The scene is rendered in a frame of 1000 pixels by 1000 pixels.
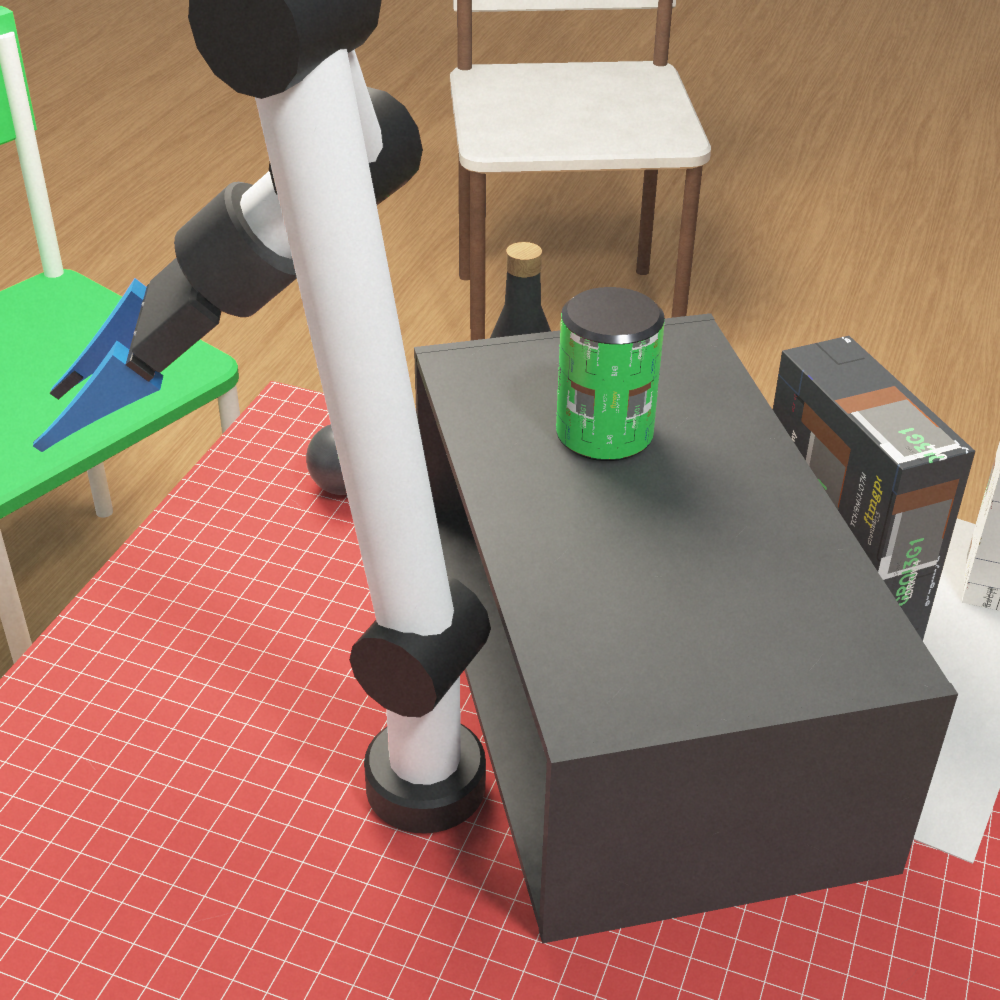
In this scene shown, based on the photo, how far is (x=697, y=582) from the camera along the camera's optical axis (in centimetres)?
95.3

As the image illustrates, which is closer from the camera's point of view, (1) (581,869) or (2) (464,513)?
(1) (581,869)

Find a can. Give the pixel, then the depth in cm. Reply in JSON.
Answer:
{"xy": [608, 373], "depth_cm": 100.2}

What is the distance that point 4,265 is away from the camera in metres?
3.04

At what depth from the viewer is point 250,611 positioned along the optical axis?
1.19 m

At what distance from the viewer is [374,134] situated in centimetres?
83.9

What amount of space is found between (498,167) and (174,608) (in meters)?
1.43

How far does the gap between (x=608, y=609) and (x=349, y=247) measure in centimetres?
30.8

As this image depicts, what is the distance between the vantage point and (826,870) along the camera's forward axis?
96.5 cm

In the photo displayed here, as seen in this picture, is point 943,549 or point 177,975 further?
point 943,549

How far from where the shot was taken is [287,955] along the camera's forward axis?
93.3cm

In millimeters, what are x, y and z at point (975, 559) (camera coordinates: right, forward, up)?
(393, 1172, -49)

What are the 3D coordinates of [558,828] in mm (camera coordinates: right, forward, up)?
(36, 869, -201)

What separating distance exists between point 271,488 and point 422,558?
0.47 m

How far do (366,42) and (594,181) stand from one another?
41.36 inches

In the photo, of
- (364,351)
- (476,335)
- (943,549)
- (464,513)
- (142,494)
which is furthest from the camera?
(476,335)

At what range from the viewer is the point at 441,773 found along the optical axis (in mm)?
999

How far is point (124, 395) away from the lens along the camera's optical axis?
0.95 m
